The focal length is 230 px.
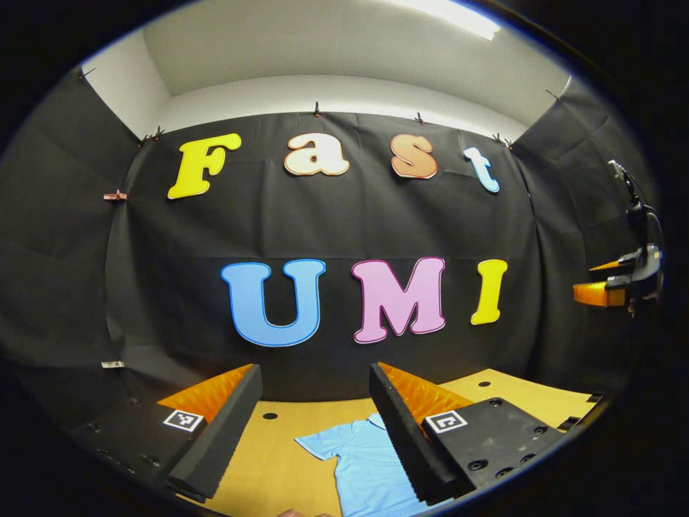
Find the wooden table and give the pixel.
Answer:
[276,459]

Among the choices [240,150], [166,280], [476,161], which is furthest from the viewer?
[476,161]

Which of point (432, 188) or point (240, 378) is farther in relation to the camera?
point (432, 188)

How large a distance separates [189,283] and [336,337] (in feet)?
1.762

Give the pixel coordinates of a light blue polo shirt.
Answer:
(363,466)

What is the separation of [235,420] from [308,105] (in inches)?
52.60

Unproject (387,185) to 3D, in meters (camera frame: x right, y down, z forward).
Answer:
(0.170, -0.313, 0.824)

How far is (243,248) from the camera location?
68.0 cm

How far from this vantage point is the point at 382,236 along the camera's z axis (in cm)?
77.2

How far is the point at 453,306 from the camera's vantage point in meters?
0.785

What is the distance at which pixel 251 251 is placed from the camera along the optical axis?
68.4 cm

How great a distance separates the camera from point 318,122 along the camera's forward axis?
0.855m

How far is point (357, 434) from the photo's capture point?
1.630ft

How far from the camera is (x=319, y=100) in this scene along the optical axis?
0.968m

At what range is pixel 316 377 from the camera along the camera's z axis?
70.7 centimetres

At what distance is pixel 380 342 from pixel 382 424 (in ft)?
1.094

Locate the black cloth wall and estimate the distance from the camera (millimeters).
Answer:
[319, 238], 735 millimeters

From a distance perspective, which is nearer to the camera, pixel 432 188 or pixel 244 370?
pixel 244 370

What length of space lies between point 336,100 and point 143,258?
1.284 meters

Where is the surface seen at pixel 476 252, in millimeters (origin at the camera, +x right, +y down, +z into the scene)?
(533, -30, 817)
